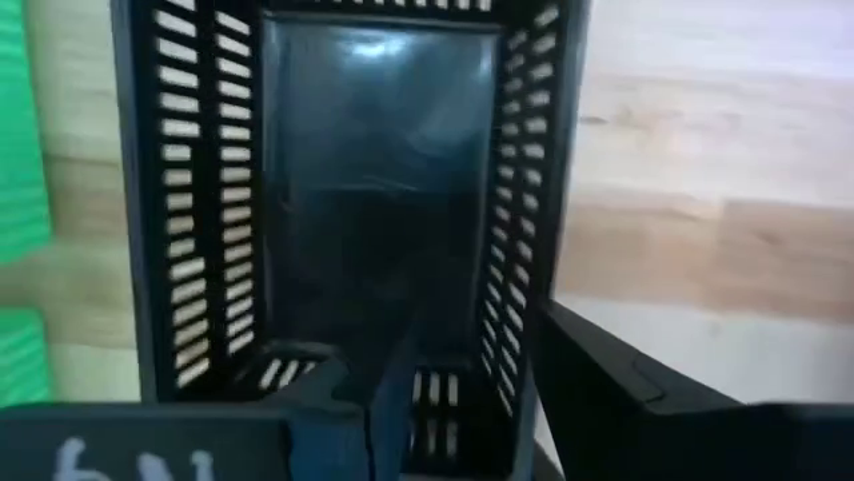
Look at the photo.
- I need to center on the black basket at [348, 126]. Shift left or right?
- Looks like left.
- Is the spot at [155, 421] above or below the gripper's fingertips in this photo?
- The spot at [155, 421] appears below the gripper's fingertips in the photo.
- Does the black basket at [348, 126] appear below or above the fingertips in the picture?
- The black basket at [348, 126] appears above the fingertips in the picture.
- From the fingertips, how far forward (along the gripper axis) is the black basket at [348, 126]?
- The black basket at [348, 126] is 6.7 cm ahead.
